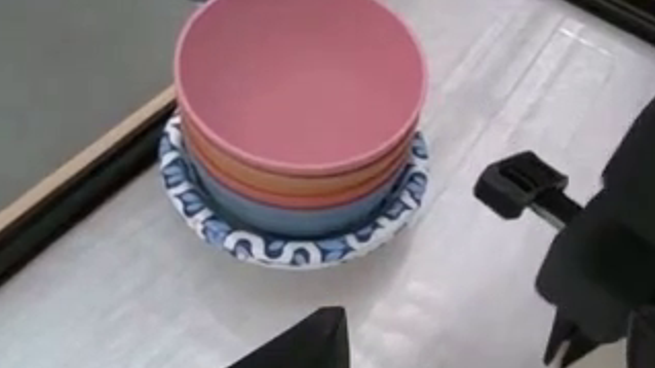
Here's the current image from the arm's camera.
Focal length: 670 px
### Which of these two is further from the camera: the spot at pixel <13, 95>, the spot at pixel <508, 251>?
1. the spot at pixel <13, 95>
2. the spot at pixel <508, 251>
1

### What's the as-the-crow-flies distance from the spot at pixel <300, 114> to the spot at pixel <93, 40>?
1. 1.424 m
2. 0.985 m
1

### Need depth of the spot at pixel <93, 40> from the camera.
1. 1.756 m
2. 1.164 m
1

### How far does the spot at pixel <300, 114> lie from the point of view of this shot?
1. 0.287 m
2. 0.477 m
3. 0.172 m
2

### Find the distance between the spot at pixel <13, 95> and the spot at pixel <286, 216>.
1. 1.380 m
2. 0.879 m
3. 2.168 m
1

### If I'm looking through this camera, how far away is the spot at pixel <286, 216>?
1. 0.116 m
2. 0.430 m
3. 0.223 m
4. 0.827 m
2

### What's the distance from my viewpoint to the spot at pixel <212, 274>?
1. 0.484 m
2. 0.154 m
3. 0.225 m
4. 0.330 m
1

